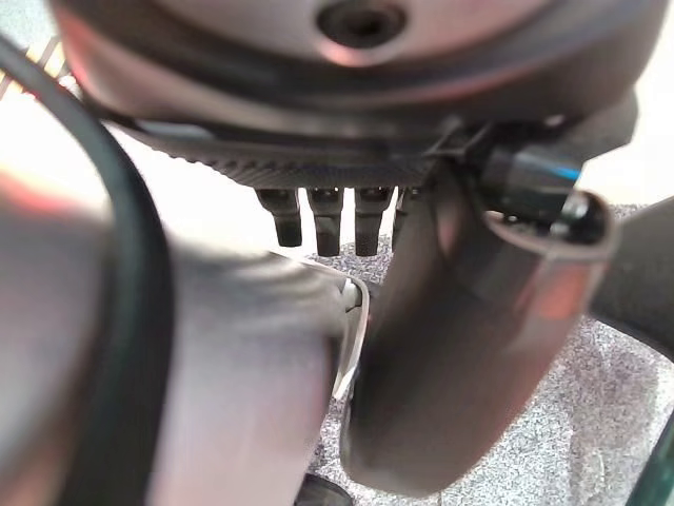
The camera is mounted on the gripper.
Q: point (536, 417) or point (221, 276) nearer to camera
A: Point (221, 276)
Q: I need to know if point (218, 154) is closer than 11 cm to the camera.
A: Yes
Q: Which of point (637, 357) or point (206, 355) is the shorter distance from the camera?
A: Point (206, 355)
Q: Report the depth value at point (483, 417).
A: 7 cm
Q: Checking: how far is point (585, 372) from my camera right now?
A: 50 cm
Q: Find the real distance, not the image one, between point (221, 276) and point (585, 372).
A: 59 cm
